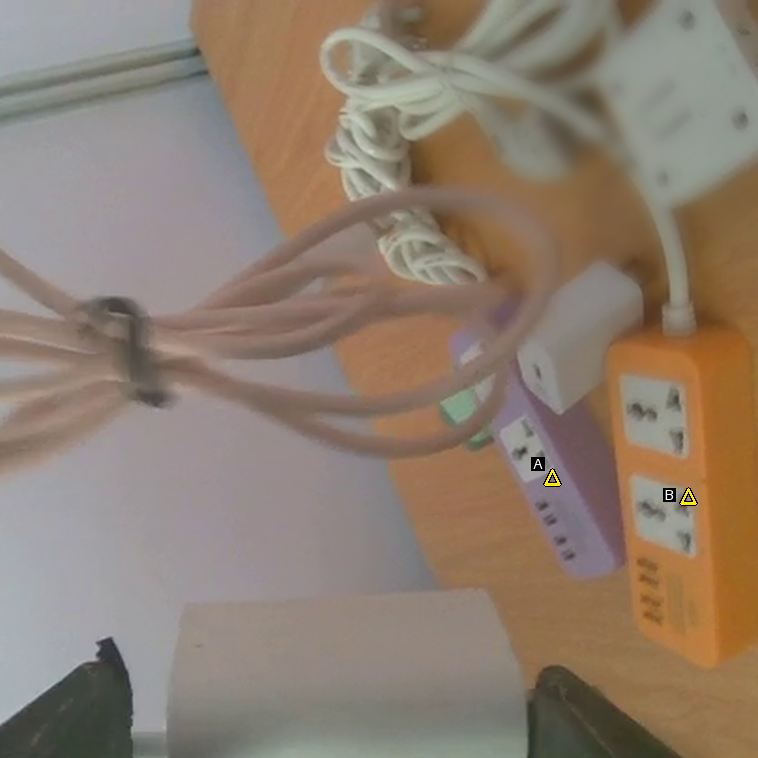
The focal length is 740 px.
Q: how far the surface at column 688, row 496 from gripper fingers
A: ~10.7 inches.
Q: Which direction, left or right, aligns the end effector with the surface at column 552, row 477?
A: Right.
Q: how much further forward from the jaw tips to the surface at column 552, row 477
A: ~11.0 inches.
